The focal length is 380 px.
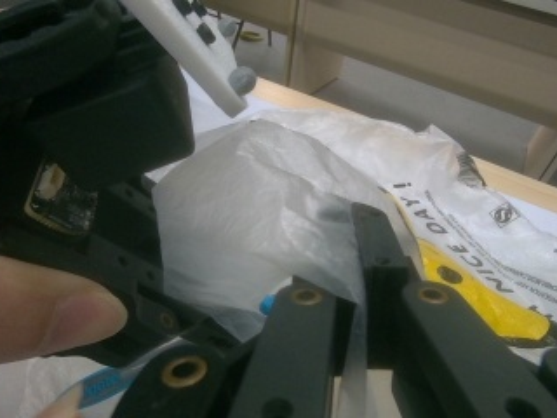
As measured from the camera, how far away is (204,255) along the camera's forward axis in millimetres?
139

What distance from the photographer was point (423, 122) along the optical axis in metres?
1.954

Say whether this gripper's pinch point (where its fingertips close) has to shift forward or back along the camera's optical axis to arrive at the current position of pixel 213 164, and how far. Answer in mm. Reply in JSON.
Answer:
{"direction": "forward", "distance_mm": 42}

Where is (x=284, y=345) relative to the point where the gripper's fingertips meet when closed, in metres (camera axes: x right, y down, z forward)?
(-0.018, 0.020, -0.037)

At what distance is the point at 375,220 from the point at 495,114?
244.1 cm

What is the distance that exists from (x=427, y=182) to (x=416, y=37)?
1354mm

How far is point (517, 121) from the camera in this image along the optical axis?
2.091m

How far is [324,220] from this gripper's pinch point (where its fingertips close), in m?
0.018

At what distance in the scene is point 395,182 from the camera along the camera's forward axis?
29.6 centimetres

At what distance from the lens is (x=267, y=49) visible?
2.394 m

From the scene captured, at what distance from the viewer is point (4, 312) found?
0.065 m

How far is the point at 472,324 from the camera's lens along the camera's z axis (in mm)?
75

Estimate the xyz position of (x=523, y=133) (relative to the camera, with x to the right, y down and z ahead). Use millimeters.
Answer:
(1371, -426, 1993)

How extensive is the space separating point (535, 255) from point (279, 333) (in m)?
0.243

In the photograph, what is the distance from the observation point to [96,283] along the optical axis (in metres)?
0.082

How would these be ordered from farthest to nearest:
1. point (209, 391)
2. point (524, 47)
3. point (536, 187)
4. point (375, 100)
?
point (375, 100) > point (524, 47) > point (536, 187) > point (209, 391)

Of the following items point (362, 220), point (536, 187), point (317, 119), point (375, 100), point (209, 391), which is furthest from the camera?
point (375, 100)

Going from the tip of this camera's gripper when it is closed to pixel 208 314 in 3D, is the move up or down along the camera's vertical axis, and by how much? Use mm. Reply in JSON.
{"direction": "down", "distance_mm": 30}

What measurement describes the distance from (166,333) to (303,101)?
18.05 inches

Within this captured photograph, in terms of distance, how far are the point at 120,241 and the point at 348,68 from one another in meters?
2.455

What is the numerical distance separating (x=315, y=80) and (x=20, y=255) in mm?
2060

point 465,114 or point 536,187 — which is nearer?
point 536,187

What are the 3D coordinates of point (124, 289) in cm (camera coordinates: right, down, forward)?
(-3.3, 1.8, 8.5)

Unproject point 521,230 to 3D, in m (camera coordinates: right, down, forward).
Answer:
(0.178, 0.016, 0.260)

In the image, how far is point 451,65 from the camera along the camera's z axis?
139.6cm

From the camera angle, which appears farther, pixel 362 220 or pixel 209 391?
pixel 362 220

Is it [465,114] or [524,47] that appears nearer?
[524,47]
